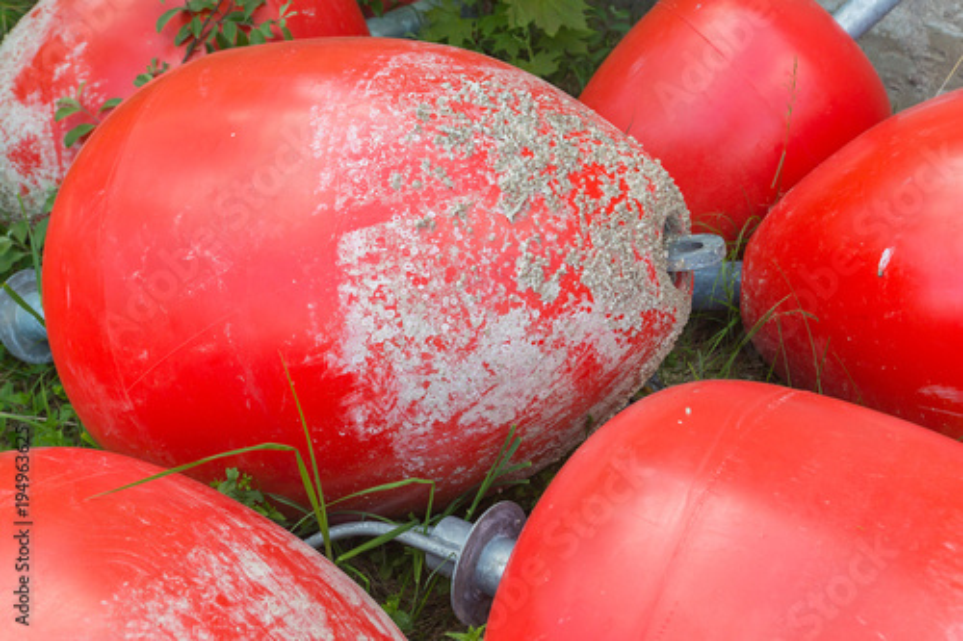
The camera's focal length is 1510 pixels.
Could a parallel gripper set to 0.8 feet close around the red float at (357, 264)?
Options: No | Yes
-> No
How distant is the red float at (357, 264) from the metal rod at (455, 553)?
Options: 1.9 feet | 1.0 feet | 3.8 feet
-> 1.0 feet
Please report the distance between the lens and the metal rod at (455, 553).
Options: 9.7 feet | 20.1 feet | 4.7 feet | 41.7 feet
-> 4.7 feet
